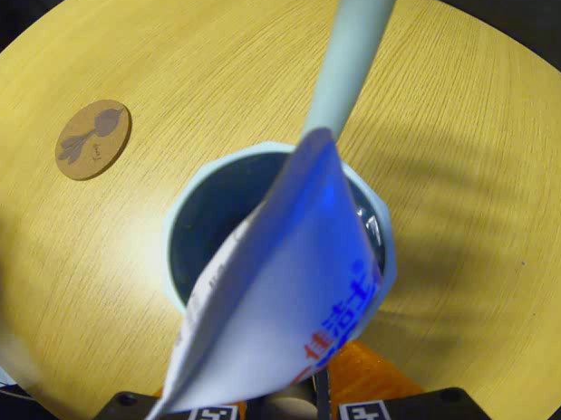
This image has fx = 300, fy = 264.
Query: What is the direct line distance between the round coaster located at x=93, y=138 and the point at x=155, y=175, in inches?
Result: The distance of the round coaster located at x=93, y=138 from the point at x=155, y=175 is about 3.4 in.
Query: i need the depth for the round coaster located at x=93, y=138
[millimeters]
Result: The round coaster located at x=93, y=138 has a depth from the camera of 217 mm.
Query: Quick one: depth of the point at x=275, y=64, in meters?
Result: Looking through the camera, the point at x=275, y=64 is about 0.221 m away.
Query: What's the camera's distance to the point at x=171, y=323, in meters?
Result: From the lens, the point at x=171, y=323 is about 0.179 m away.
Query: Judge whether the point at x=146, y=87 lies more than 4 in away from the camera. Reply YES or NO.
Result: YES
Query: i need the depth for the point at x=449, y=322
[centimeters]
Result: The camera sees the point at x=449, y=322 at a depth of 16.1 cm.
